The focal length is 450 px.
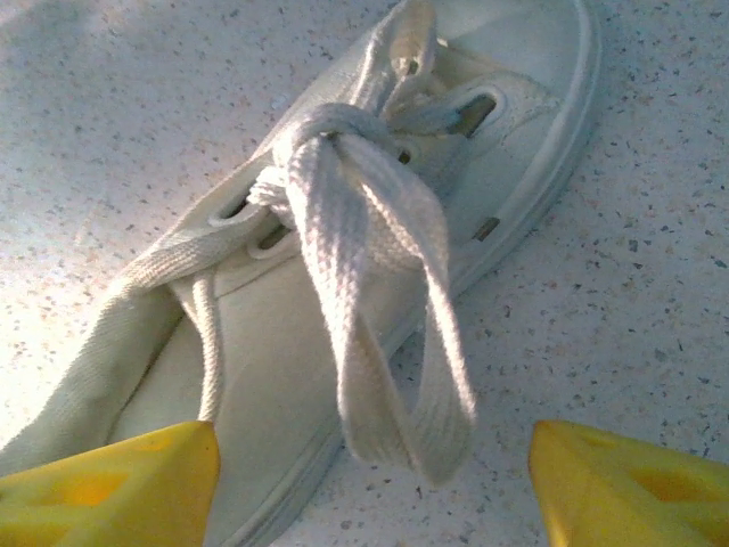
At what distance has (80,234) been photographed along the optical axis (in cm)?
22.3

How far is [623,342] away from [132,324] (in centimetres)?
15.9

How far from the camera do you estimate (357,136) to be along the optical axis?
0.087 meters

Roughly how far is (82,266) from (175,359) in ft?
0.438

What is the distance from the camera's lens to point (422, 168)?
5.11 inches

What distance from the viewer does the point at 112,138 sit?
0.766 feet

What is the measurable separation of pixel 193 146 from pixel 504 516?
0.689 feet

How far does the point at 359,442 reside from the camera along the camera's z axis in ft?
0.302

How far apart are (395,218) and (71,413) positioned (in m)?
0.103

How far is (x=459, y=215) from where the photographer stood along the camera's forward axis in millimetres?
134

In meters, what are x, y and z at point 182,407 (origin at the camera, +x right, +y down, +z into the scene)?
(-0.049, 0.035, 0.119)

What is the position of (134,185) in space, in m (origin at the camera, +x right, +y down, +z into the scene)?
(-0.116, -0.047, 0.223)

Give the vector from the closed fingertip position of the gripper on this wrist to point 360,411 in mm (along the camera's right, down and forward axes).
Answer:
(-3, -8, -4)

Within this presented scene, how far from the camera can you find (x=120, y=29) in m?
0.251

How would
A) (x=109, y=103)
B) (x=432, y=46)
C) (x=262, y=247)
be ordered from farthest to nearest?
(x=109, y=103)
(x=432, y=46)
(x=262, y=247)

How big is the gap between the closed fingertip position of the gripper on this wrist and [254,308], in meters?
0.046

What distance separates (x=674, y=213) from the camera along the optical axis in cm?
16.3

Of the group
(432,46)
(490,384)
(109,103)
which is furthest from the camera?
(109,103)

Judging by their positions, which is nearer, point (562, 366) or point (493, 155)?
point (493, 155)

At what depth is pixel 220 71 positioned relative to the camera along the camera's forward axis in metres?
0.227

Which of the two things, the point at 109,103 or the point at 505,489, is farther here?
the point at 109,103

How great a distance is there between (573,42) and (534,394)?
0.116 metres

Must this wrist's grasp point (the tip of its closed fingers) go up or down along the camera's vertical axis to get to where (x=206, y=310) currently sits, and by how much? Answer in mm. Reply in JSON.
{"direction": "up", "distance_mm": 27}

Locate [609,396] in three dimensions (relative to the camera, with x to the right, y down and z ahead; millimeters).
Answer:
(85, 41, 154)

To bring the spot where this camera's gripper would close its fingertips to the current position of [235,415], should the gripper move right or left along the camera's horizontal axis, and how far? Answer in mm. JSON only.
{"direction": "left", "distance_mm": 35}

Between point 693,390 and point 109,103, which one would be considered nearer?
point 693,390

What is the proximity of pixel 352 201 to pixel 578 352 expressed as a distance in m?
0.119
